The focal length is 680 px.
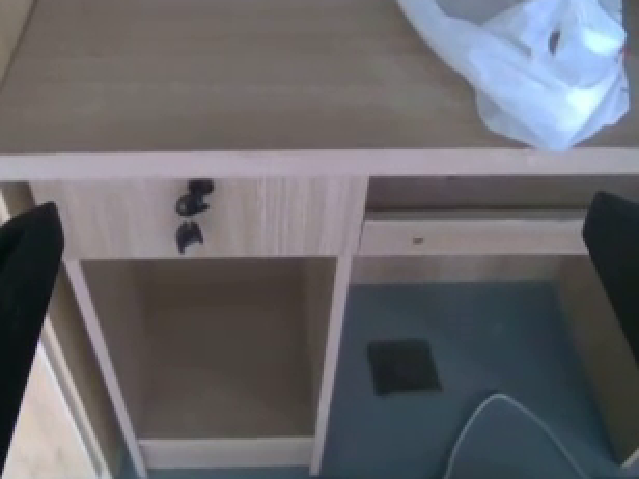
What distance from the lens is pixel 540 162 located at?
54.4cm

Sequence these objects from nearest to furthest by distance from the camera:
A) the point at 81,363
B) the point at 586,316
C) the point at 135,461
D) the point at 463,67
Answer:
the point at 463,67 → the point at 81,363 → the point at 135,461 → the point at 586,316

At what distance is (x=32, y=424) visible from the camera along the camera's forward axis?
76.7 cm

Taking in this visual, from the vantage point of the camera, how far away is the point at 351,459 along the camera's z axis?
40.13 inches

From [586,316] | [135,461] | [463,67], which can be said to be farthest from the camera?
[586,316]

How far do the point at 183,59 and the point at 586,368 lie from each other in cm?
87.2

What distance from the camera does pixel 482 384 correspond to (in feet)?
3.68

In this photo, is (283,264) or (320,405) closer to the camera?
(320,405)

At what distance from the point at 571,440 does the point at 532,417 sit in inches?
2.49

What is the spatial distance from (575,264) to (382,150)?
0.81m

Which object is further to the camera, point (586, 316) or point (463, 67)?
point (586, 316)

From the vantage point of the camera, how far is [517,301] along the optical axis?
4.028ft

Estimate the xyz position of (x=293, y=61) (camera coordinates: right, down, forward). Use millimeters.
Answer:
(-23, -152, 591)

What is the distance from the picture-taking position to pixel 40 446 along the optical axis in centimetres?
80.8

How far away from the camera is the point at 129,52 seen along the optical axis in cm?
58.0

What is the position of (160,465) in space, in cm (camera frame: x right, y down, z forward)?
(-22.7, 32.4, 96.0)

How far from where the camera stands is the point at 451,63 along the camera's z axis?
549mm

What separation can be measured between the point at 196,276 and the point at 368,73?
57.3 centimetres

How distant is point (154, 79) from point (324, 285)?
0.948ft

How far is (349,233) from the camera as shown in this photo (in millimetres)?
604

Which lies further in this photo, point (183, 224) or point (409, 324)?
point (409, 324)

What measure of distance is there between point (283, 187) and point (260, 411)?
0.48 meters

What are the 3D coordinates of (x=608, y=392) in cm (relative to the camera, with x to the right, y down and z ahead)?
(43.9, 23.6, 109.1)
